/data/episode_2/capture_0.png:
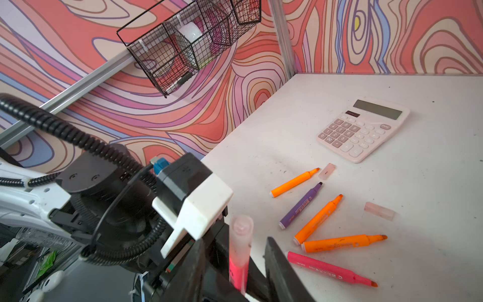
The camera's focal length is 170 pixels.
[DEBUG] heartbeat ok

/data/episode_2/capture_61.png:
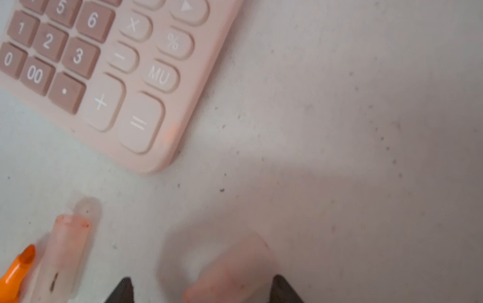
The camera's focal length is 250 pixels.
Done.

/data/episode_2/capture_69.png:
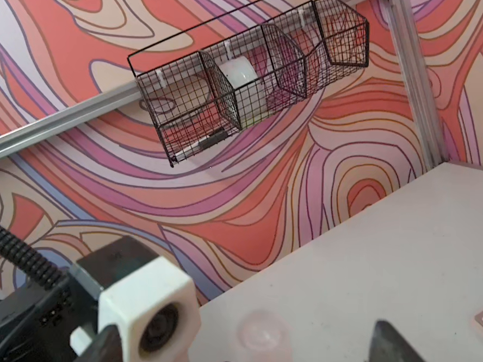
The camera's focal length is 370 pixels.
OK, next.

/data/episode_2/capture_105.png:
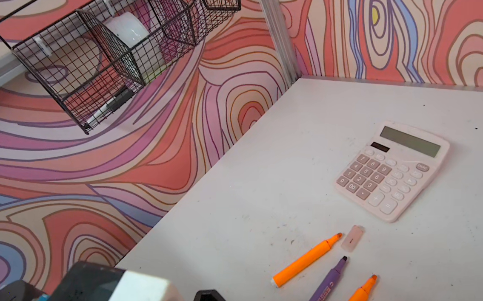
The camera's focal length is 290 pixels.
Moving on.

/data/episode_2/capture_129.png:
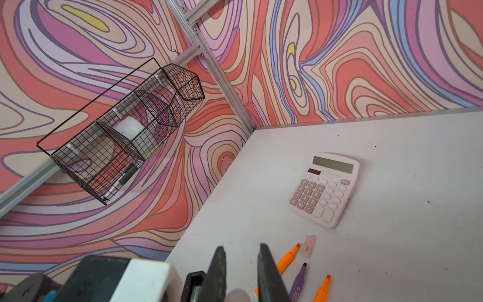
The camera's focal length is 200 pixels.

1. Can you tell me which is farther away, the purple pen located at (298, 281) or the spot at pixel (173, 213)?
I think the spot at pixel (173, 213).
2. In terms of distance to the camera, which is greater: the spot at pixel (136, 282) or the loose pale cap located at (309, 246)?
That's the loose pale cap located at (309, 246).
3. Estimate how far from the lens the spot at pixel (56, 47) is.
I'd say 47.8 cm.
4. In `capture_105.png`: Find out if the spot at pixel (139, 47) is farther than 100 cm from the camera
no
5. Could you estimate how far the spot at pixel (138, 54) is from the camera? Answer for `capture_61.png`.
The spot at pixel (138, 54) sits about 10.2 cm away.
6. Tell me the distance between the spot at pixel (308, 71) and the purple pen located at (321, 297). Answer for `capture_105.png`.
Somewhere around 63.4 cm.
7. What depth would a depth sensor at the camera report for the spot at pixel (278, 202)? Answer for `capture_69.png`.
75.2 cm, roughly.
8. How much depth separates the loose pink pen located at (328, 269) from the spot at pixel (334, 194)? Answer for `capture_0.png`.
The spot at pixel (334, 194) is farther by 7.8 cm.
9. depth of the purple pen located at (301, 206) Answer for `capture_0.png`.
Depth: 33.8 cm.
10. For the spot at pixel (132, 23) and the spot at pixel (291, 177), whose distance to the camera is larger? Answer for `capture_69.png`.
The spot at pixel (291, 177) lies farther out.
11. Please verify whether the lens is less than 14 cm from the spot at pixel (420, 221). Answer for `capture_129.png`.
no
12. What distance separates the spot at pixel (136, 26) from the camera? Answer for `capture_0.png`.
The spot at pixel (136, 26) sits about 47.0 cm away.
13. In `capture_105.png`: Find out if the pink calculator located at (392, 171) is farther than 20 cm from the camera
yes
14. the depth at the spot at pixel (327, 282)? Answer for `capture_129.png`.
I'd estimate 34.5 cm.
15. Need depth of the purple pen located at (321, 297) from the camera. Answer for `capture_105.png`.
Approximately 36.1 cm.
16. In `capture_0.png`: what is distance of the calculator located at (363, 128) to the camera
I'd estimate 37.7 cm.
